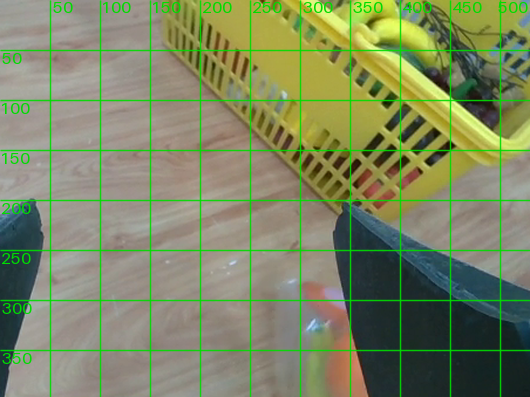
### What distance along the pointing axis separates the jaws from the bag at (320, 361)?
~7.4 centimetres

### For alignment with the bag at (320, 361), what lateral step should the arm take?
right 12.7 centimetres

